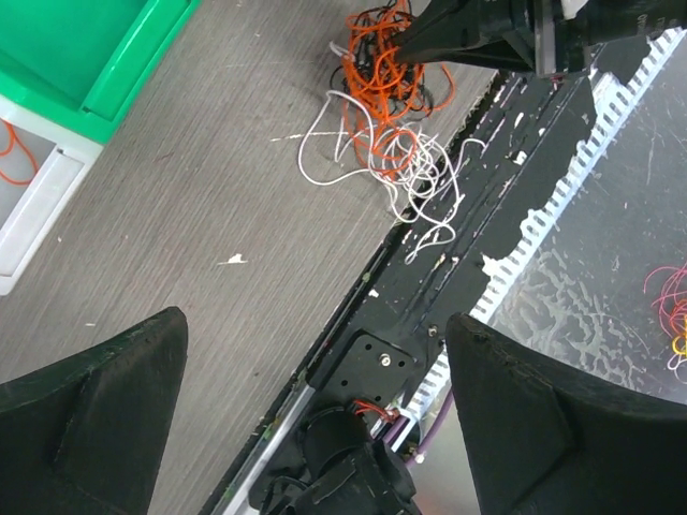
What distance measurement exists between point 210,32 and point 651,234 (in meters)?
0.463

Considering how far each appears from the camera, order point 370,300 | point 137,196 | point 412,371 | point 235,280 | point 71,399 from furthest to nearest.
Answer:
point 412,371 > point 370,300 > point 235,280 > point 137,196 > point 71,399

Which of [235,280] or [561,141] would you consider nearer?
[235,280]

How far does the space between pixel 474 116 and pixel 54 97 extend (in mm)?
314

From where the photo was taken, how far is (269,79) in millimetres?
338

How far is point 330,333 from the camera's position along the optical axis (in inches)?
16.32

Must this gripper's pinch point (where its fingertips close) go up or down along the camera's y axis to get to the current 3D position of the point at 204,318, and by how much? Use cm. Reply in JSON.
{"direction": "down", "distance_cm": 3.1}

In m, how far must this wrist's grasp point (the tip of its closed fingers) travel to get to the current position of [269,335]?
0.257

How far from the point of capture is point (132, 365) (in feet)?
0.339

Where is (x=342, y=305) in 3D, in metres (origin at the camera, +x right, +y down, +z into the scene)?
(-0.001, 0.042, 0.410)

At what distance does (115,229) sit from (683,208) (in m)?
0.545

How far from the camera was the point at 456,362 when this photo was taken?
0.447 ft

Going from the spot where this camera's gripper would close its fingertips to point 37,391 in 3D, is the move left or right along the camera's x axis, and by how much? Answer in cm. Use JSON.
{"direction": "left", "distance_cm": 4.4}

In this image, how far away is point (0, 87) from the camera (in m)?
0.225

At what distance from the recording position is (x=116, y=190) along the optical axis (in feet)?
1.073

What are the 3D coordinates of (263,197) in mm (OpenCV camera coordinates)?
(-63, -46, 361)

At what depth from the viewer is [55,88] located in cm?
28.7

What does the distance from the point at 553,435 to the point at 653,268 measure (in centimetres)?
51.5

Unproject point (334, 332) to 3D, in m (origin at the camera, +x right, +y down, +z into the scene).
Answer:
(-0.009, 0.067, 0.415)

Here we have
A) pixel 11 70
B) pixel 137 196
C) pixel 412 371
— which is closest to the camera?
pixel 11 70

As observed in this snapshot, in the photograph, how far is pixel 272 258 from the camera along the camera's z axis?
377mm

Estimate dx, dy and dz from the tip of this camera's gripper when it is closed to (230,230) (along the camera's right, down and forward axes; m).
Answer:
(-0.079, -0.040, 0.211)

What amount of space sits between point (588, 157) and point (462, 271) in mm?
160

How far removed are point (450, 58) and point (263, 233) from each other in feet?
0.611

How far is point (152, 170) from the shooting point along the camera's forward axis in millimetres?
331

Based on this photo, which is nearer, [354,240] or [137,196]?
[137,196]
